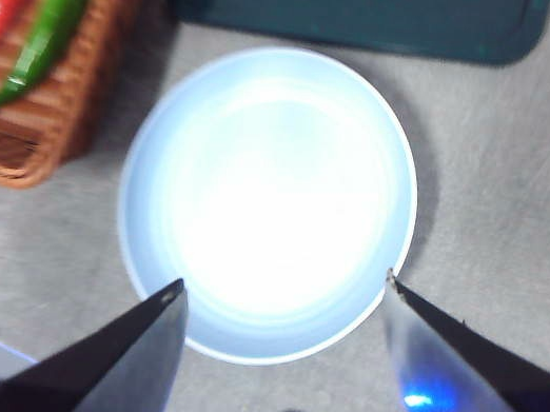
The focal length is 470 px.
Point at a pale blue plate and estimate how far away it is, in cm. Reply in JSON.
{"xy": [268, 199], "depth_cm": 32.2}
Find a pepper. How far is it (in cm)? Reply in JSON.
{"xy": [48, 25], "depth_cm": 35.0}
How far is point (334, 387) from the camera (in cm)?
29.3
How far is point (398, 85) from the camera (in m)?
0.31
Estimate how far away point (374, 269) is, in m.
0.29
